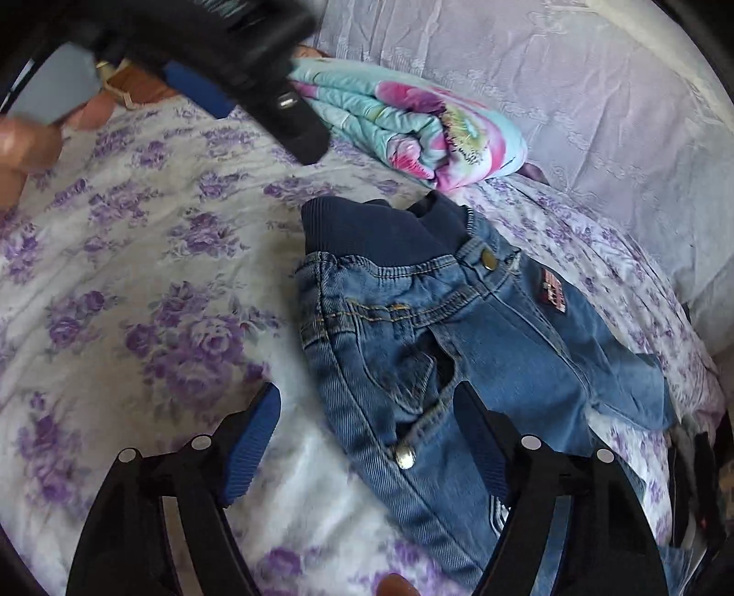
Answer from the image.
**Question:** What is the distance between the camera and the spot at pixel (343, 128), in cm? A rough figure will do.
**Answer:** 35

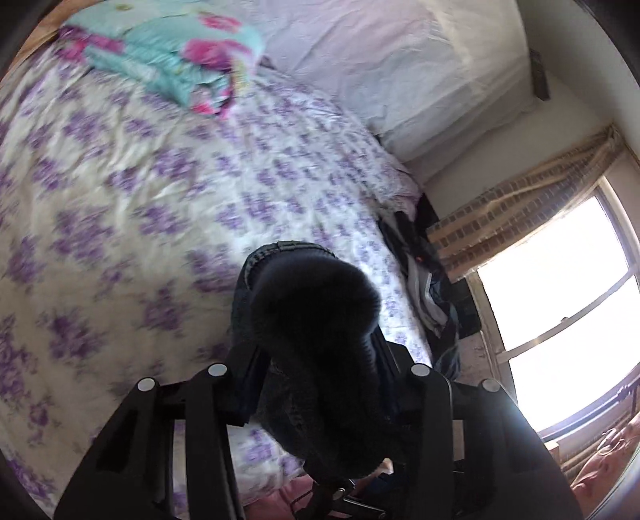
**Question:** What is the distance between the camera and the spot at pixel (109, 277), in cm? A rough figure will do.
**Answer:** 16

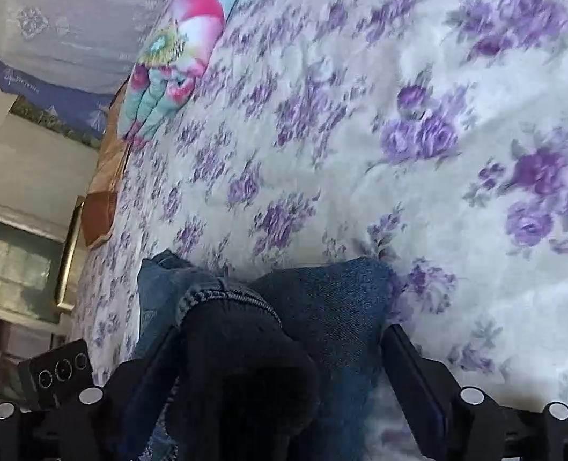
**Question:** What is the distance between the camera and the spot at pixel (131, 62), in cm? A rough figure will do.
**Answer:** 96

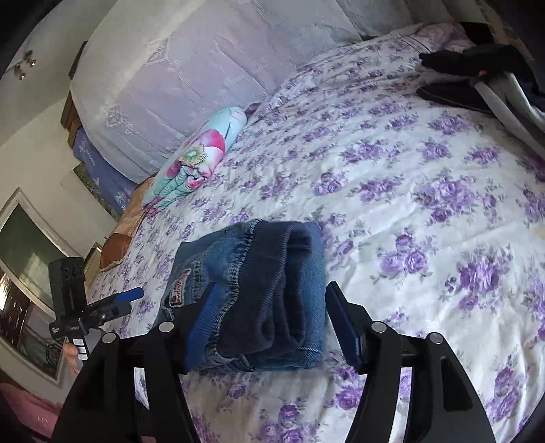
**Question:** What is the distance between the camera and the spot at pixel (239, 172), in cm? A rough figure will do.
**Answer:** 50

